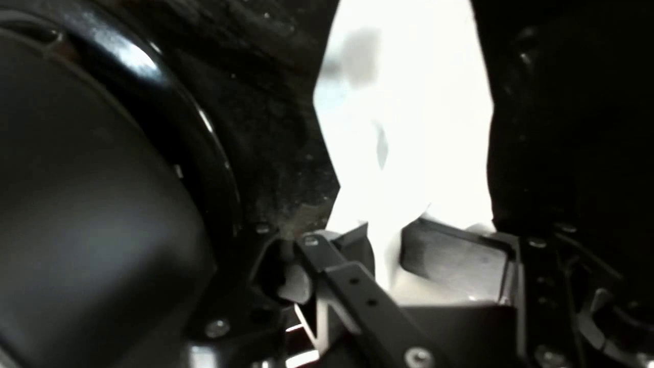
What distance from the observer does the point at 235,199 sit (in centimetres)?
16.9

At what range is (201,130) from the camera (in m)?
0.154

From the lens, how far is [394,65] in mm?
132

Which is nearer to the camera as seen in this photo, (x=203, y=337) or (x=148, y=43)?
(x=203, y=337)

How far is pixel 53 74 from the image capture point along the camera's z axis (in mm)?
132

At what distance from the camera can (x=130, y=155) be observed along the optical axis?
0.444 feet

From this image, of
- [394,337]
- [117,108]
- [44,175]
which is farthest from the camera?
[117,108]

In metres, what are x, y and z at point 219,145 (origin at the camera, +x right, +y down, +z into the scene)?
(-0.046, -0.016, 0.157)

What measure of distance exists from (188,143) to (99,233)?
51mm

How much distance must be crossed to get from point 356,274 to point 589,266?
7.0 centimetres

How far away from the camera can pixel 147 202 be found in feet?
0.443

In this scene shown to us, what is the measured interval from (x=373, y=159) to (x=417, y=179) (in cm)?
1.9

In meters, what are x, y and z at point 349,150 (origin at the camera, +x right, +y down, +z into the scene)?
(0.008, -0.014, 0.150)

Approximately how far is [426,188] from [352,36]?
6.3 centimetres

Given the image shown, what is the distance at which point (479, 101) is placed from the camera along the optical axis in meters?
0.135

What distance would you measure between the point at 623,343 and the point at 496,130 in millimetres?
80

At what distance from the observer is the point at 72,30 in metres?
0.141

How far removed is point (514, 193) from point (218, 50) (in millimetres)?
130

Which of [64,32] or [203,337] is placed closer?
[203,337]

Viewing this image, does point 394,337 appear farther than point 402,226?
No

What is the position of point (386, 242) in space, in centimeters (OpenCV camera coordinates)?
(2.2, 2.2, 14.3)

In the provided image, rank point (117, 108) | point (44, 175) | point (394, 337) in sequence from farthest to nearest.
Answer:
point (117, 108)
point (44, 175)
point (394, 337)

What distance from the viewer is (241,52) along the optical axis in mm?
137
